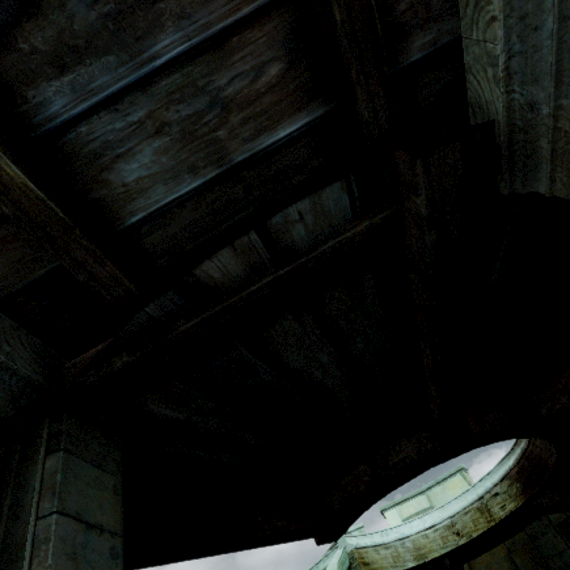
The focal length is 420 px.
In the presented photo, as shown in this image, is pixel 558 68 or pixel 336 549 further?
pixel 336 549

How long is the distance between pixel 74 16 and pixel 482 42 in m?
1.83

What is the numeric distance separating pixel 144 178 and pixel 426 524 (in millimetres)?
6643

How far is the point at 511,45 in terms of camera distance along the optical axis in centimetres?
203

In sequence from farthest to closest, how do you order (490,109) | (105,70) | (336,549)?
(336,549) > (490,109) > (105,70)

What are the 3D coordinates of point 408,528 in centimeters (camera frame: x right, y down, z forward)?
(201, 397, 632)

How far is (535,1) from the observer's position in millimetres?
1875

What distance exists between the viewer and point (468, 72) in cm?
236

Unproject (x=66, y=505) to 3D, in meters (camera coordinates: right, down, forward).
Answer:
(-1.05, 1.07, 1.98)

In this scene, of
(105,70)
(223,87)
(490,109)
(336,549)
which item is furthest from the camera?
(336,549)

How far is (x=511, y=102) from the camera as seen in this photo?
220 centimetres

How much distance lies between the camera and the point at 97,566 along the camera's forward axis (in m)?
1.92

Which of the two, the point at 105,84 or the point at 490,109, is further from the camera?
the point at 490,109

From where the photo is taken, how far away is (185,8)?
1899 mm

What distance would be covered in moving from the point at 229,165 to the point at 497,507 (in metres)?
6.42

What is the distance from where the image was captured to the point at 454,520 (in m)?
6.17

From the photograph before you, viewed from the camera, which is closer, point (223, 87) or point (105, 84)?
point (105, 84)

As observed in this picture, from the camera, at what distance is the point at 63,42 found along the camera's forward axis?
1852 mm

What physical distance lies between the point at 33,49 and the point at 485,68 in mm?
2058

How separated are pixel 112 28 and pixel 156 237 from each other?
3.12 feet

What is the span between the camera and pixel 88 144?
2.07 metres

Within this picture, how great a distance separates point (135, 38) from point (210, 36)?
310 mm

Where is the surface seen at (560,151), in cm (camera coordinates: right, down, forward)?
(145, -69, 220)
